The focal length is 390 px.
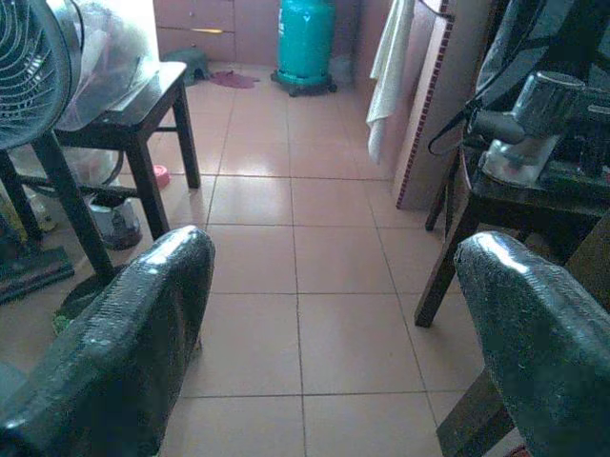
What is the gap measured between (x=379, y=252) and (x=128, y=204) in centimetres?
71.1

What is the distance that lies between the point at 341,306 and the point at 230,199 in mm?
534

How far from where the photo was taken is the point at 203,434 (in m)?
0.764

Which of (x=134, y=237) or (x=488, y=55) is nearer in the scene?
(x=488, y=55)

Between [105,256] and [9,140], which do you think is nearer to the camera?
[9,140]

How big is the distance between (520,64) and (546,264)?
34.77 inches

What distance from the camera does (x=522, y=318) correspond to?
0.073 m

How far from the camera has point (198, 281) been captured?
0.294 feet

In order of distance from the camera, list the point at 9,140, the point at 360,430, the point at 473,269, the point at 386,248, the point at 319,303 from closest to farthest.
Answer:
the point at 473,269 < the point at 9,140 < the point at 360,430 < the point at 319,303 < the point at 386,248

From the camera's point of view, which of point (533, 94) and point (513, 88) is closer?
point (533, 94)

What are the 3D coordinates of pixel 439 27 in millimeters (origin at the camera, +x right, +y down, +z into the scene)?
(336, -498, 981)

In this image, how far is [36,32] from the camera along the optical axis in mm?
439

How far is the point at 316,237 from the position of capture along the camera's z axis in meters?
1.163

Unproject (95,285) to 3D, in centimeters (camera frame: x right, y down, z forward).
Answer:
(-51.3, 15.0, 93.4)

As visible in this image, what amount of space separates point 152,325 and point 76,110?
0.826 metres

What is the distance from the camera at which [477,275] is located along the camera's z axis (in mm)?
89

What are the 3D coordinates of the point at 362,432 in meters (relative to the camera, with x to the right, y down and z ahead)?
(0.112, 0.423, 0.778)

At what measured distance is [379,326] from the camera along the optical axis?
0.952 meters

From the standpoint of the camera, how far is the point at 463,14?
93.8 centimetres

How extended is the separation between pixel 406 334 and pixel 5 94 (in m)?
0.875

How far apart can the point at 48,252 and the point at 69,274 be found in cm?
7.9

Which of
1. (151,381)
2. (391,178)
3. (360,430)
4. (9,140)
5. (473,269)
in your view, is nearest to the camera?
(151,381)

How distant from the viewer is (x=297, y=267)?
1078 millimetres
